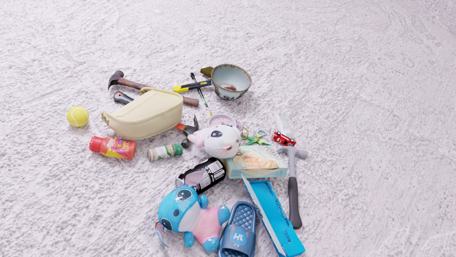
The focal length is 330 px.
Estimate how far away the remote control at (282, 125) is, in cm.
126.1
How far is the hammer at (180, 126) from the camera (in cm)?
114.7
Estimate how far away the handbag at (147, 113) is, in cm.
107.3
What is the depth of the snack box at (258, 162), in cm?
107.4
